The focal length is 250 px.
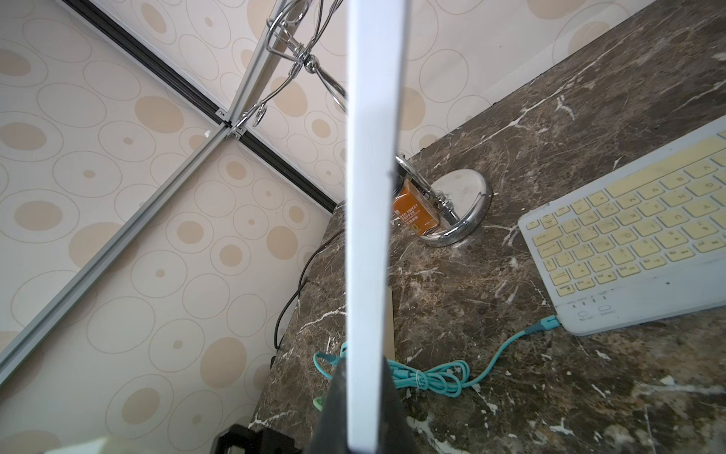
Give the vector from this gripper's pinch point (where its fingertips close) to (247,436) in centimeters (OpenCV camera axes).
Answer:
(-6.9, 6.7, 5.7)

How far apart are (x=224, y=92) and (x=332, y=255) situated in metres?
0.54

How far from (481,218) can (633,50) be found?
0.963ft

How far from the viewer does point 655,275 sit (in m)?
0.21

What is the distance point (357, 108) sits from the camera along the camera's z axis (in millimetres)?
34

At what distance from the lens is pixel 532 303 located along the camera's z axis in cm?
27.6

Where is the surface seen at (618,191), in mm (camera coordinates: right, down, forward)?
(273, -33, 268)

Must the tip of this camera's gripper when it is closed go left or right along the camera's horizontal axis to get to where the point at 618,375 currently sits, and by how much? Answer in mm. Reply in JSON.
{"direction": "right", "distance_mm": 205}

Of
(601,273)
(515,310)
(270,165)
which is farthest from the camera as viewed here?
(270,165)

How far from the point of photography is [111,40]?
25.51 inches

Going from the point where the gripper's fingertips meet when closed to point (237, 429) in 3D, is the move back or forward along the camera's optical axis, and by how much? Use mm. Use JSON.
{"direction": "forward", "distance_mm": 57}

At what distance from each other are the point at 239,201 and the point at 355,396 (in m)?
0.81

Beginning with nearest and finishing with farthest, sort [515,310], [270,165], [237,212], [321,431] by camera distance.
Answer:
1. [321,431]
2. [515,310]
3. [237,212]
4. [270,165]

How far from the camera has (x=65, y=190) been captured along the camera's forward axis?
0.53 metres

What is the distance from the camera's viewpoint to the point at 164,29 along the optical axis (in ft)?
2.08

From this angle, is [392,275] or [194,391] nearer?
[392,275]

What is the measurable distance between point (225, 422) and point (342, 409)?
0.72 m

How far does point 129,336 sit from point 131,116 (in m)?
0.50

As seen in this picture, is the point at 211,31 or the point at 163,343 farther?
the point at 211,31

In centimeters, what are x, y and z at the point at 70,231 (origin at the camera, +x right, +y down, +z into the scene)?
(-59.6, 1.1, 51.8)

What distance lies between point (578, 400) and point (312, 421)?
0.38 meters

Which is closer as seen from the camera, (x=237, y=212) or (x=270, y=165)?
(x=237, y=212)

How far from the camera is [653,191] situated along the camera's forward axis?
0.24 m

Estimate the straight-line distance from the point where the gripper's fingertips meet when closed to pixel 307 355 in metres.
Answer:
0.51

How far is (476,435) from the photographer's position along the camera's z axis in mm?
250

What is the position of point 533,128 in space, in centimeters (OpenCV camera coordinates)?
(28.0, -14.6, 41.0)

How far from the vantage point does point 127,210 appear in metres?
0.59
